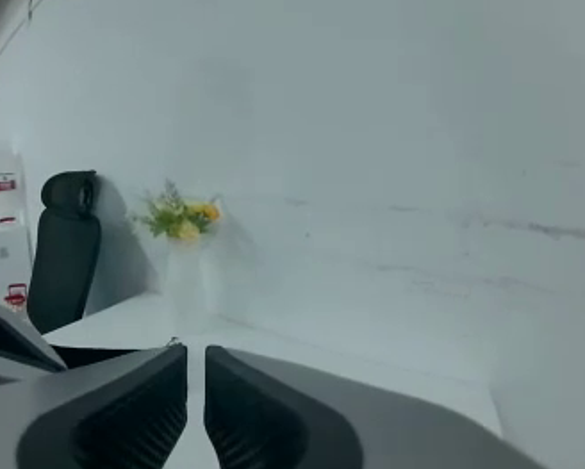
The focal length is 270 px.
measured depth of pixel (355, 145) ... 492 millimetres.
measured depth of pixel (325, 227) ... 538 millimetres.
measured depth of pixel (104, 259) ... 779 millimetres.
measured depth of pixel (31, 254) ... 978 millimetres.
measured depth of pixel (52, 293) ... 632 millimetres.
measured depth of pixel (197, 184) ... 607 millimetres.
